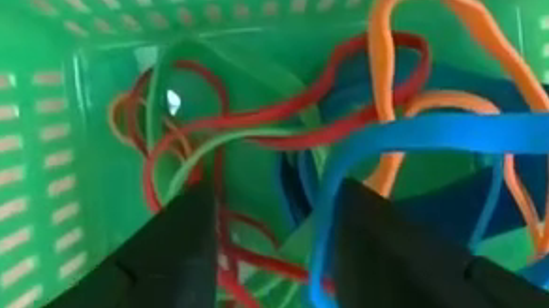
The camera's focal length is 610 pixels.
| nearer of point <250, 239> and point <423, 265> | Point <423, 265> |
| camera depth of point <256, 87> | 6.6 inches |
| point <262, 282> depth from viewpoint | 6.6 inches |
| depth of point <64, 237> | 6.2 inches |
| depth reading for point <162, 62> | 6.4 inches |
